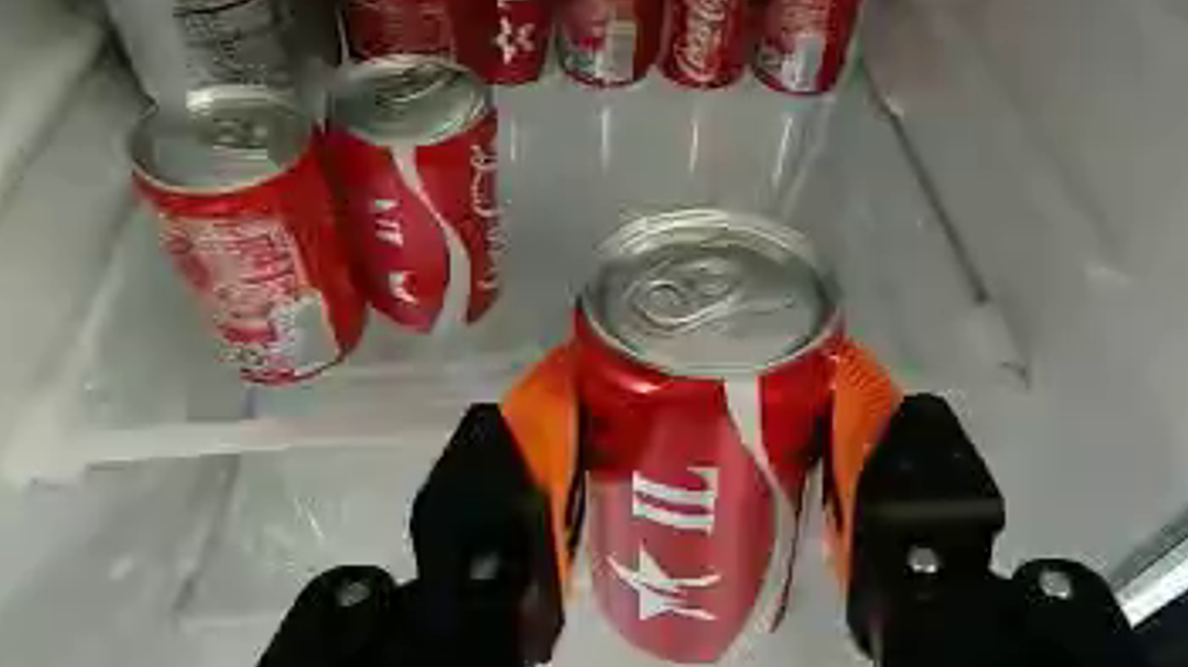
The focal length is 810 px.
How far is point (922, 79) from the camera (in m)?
0.44
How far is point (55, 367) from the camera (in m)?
0.31
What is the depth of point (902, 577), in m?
0.12
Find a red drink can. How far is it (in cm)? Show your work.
Location: (709, 309)
Opposite edges: (580, 436), (824, 436)
Size in pixels = 824 - 580 = 244 px
Real size: about 4.5 cm
Depth = focal length * real size / size in pixels = 810 * 4.5 / 244 = 14.9 cm
